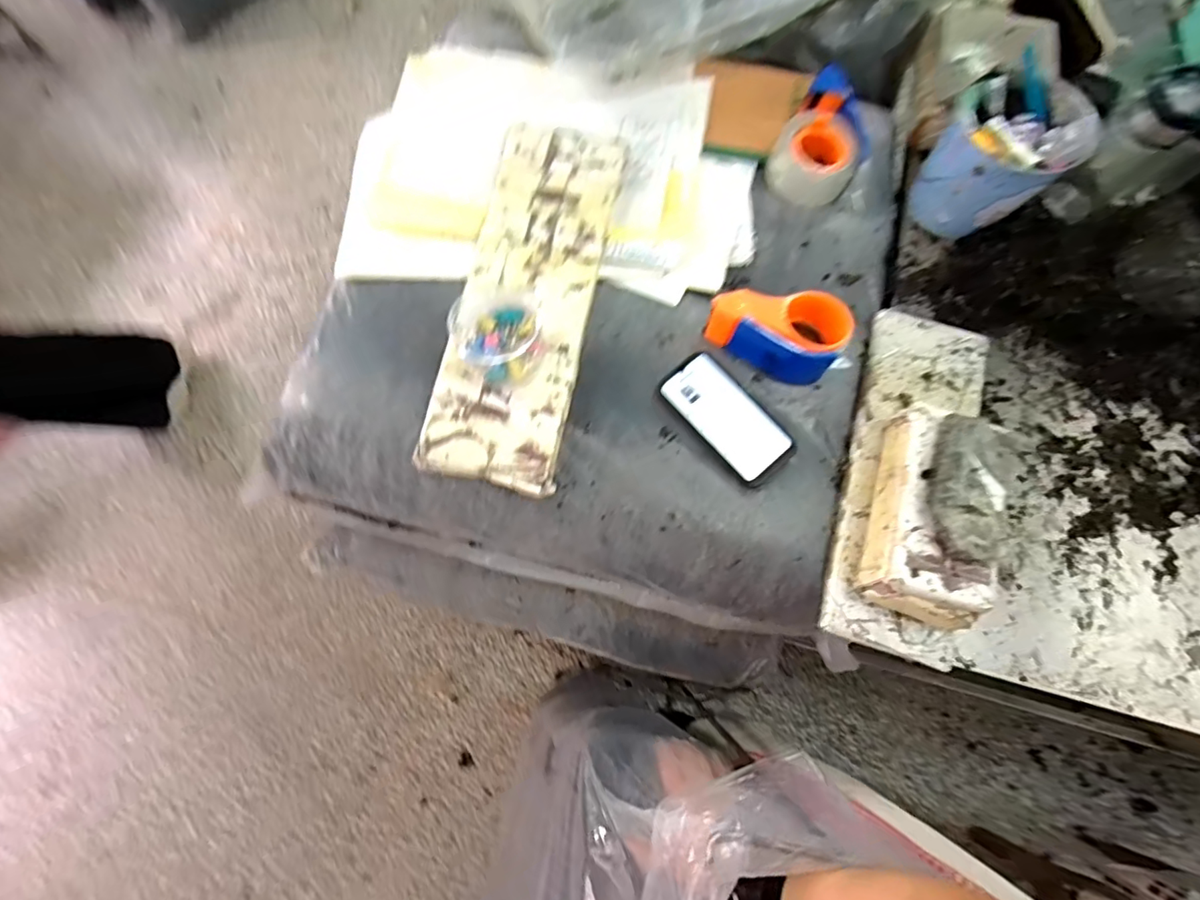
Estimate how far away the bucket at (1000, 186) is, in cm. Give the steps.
Edge pixels: (907, 214), (1081, 91)
True size across the line of sight ≈ 27.2 cm
Apparent size = √((1081 - 907)² + (214 - 91)²) = 213 px
Focal length ≈ 540 px
Distance = focal length · true size / apparent size = 540 · 27.2 / 213 = 69.0 cm
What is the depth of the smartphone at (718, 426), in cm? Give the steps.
Edge pixels: (678, 368), (774, 467)
True size across the line of sight ≈ 16.3 cm
Apparent size = √((774 - 678)² + (467 - 368)²) = 138 px
Distance = focal length · true size / apparent size = 540 · 16.3 / 138 = 63.8 cm
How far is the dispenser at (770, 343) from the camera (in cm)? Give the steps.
Edge pixels: (703, 333), (853, 335)
True size across the line of sight ≈ 17.7 cm
Apparent size = √((853 - 703)² + (335 - 333)²) = 150 px
Distance = focal length · true size / apparent size = 540 · 17.7 / 150 = 63.7 cm
